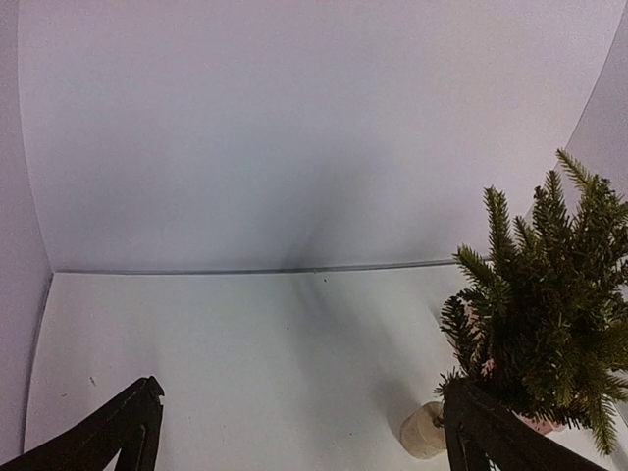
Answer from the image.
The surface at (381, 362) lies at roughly 498 millimeters from the camera.
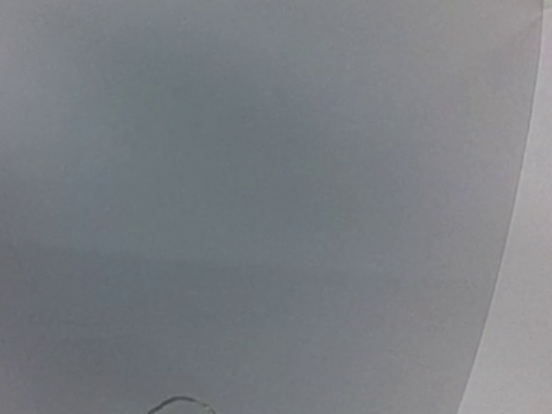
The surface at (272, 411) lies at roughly 713 millimeters from the camera.
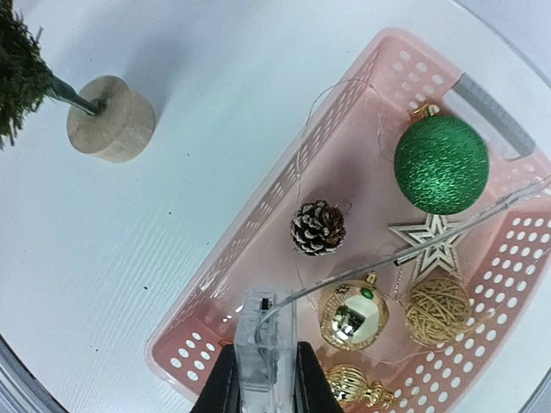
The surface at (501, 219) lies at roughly 231 millimeters from the camera.
